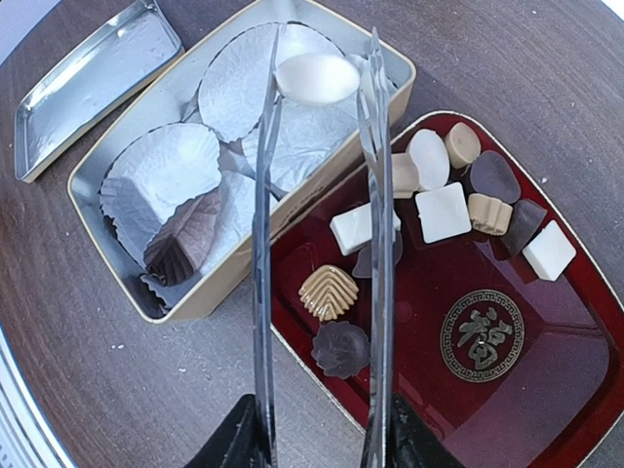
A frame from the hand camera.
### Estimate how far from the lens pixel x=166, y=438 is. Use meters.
Roughly 0.174 m

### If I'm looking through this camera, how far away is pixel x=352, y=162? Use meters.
Roughly 0.177 m

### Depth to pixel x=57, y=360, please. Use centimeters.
Roughly 19.1 cm

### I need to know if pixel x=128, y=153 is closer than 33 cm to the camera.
Yes

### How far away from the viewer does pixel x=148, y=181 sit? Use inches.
Roughly 8.1 in

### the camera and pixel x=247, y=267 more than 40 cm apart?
No

